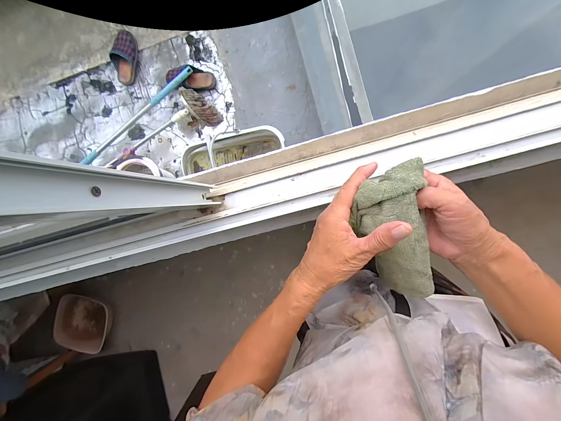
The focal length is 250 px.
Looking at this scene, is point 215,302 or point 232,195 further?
point 215,302

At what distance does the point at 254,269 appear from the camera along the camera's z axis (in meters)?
1.286

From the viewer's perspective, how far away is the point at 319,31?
1.130m

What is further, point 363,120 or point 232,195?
point 363,120

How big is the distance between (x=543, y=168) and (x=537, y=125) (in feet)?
3.326

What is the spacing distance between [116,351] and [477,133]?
1759 mm

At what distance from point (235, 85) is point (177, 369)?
1537mm

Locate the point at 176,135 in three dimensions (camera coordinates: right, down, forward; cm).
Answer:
(-55.5, -40.0, 132.0)

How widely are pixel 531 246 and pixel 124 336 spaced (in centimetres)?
203.5

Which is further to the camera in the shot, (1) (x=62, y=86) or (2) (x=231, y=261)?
(1) (x=62, y=86)

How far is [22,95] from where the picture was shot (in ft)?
4.430

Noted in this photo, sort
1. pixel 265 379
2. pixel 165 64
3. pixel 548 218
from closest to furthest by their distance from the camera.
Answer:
pixel 265 379 < pixel 548 218 < pixel 165 64

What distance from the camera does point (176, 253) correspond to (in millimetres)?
476

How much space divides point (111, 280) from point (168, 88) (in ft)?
3.297

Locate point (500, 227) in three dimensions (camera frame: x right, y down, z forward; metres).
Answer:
(0.978, 0.076, 1.101)

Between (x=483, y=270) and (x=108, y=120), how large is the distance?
1683 millimetres

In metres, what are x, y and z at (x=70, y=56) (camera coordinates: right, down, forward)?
(-1.174, -0.862, 1.384)

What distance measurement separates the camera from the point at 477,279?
0.929 feet

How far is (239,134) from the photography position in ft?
3.903

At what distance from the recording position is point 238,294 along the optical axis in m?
1.287

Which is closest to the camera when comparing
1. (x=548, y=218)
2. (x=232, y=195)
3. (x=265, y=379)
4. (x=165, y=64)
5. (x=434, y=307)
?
(x=265, y=379)

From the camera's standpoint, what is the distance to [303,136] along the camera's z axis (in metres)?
1.280

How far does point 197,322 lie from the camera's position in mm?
1307
